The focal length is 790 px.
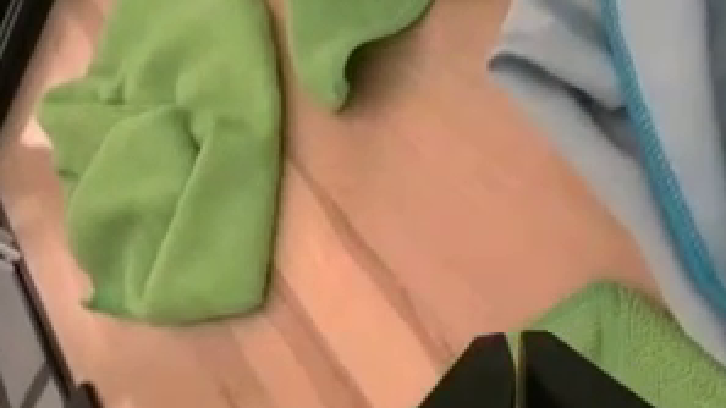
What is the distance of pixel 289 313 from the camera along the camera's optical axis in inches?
14.88

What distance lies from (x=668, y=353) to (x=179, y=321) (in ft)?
0.88

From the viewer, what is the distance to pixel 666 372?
23.4cm

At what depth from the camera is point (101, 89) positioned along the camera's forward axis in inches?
18.46

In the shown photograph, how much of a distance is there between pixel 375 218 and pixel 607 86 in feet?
0.45

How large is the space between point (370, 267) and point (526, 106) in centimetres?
12.3

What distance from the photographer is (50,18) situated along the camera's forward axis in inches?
24.11

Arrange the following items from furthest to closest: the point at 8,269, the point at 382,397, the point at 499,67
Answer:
the point at 8,269
the point at 382,397
the point at 499,67

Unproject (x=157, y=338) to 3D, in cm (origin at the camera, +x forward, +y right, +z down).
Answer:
(45.6, -11.4, 7.6)

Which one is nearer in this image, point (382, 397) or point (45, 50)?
point (382, 397)

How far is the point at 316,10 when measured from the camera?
0.36 meters

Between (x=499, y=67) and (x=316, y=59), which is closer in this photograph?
(x=499, y=67)

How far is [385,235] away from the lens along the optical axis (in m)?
0.34

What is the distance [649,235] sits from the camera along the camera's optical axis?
22.7 centimetres

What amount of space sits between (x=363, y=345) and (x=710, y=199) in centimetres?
17.0

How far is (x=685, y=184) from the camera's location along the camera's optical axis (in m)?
0.22

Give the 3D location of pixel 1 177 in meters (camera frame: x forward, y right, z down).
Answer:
(0.644, -0.280, -0.020)

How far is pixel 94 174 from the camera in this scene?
43.1cm

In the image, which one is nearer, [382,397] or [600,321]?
[600,321]

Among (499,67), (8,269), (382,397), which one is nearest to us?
(499,67)

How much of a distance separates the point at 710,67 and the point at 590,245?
77mm

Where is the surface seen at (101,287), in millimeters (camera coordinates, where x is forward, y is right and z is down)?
(466, -148, 48)

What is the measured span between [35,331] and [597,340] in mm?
437
